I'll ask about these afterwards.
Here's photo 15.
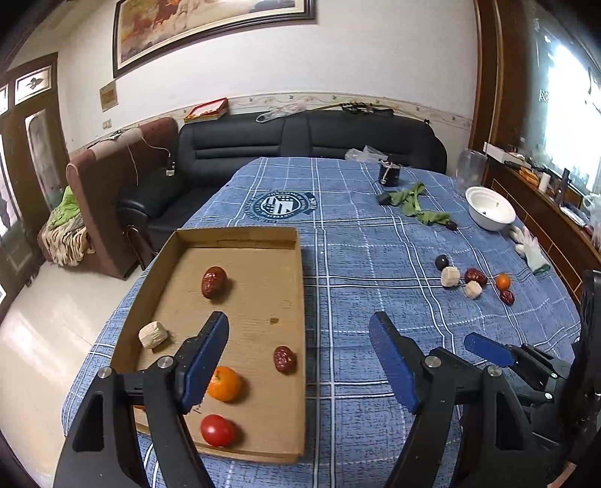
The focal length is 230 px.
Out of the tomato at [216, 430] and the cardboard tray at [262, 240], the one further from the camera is the cardboard tray.
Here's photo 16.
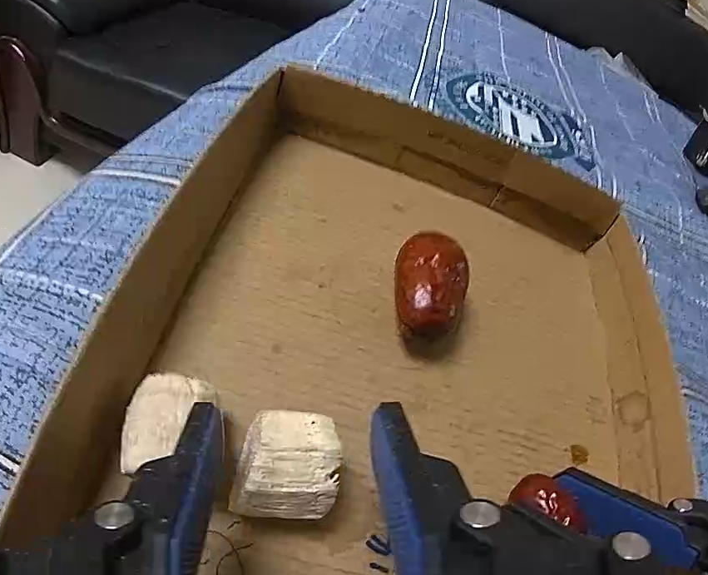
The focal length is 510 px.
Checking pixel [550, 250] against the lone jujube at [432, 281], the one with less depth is the lone jujube at [432, 281].
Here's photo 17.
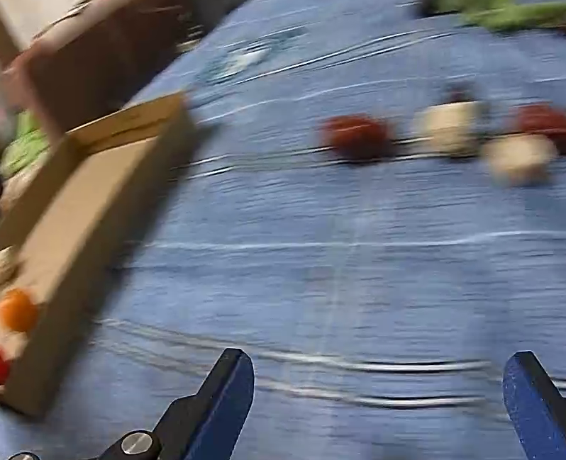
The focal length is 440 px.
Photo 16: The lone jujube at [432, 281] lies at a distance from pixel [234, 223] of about 8 centimeters.
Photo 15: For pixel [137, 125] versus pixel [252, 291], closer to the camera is pixel [252, 291].
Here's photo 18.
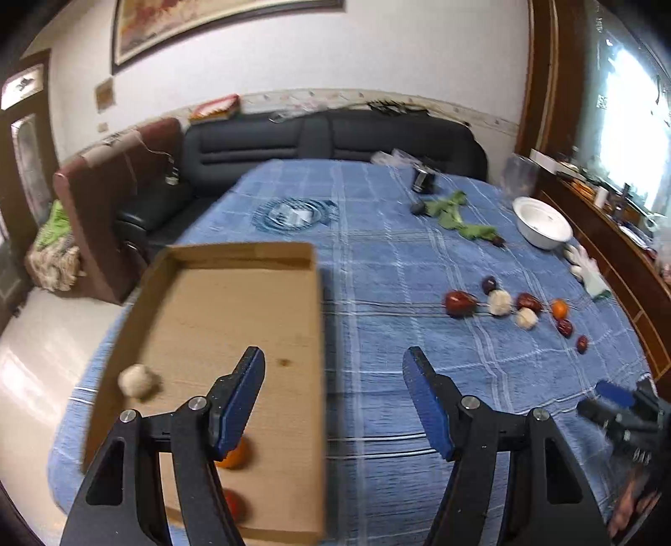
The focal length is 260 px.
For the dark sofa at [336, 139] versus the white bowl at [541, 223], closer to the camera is the white bowl.
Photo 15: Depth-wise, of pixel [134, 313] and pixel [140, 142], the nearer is pixel [134, 313].
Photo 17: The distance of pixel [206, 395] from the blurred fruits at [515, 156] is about 19 centimeters.
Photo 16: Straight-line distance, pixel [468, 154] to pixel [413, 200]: 4 centimeters.
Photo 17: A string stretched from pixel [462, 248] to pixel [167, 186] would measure 25 centimeters.
